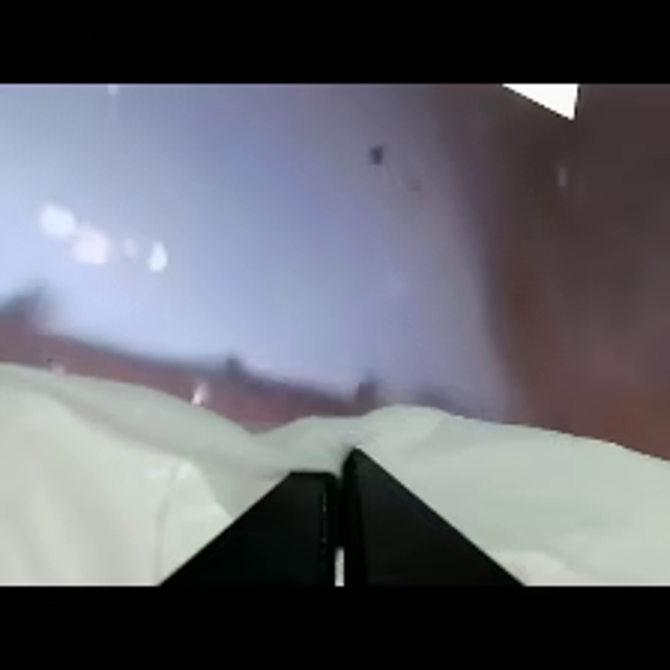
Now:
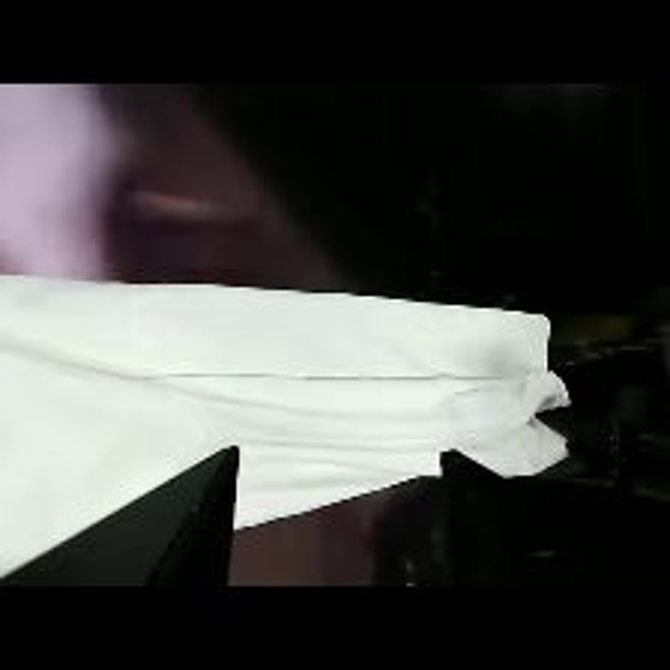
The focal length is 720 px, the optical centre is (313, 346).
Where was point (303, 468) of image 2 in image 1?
out of view
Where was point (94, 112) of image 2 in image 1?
[467, 308]
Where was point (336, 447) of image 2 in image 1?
out of view
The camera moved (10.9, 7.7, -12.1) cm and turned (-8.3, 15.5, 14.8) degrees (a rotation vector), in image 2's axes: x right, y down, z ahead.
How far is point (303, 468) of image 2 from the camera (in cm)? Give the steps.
Match in image 1: out of view, so can't triangulate
Depth by eye ≈ 52.2 cm
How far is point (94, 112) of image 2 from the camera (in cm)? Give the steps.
Match in image 1: (467, 308)
Lens distortion: small
Corrected for the turn = (467, 308) rotated by (8.3, -15.5, -14.8) degrees = (244, 191)
Parallax in x = 244 − 94 = 150 px
Pixels from centre = 244 − 313 = -69 px
Depth = (focal length × move right − pixels from centre × move ahead) / parallax = (720 × 10.9 − (-69) × (-12.1)) / 150 = (7848 − 834.9) / 150 = 7013.1 / 150 = 46.8 cm
